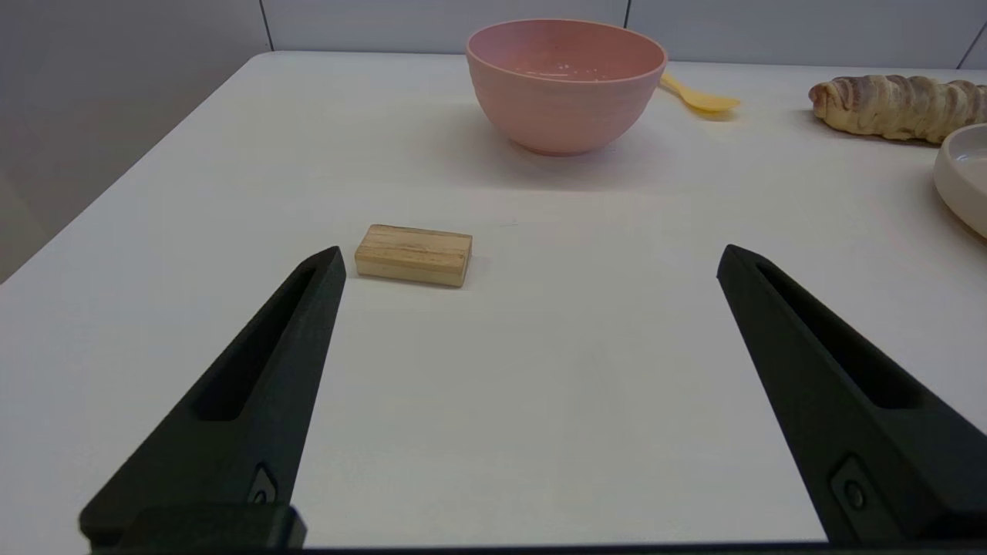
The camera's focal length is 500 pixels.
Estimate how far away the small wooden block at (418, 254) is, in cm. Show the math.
Real span ~ 6.2 cm
Edge pixels: (358, 247), (468, 261)
Apparent span = sqrt((468 - 358)**2 + (261 - 247)**2) = 111 px
Depth = focal length * real span / apparent span = 500 * 6.2 / 111 = 27.9 cm
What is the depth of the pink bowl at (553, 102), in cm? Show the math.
Real span ~ 12.5 cm
Edge pixels: (474, 87), (655, 87)
Apparent span = 655 - 474 = 181 px
Depth = focal length * real span / apparent span = 500 * 12.5 / 181 = 34.5 cm
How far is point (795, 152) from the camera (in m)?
0.41
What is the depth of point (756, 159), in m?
0.40
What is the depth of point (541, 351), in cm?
24.2
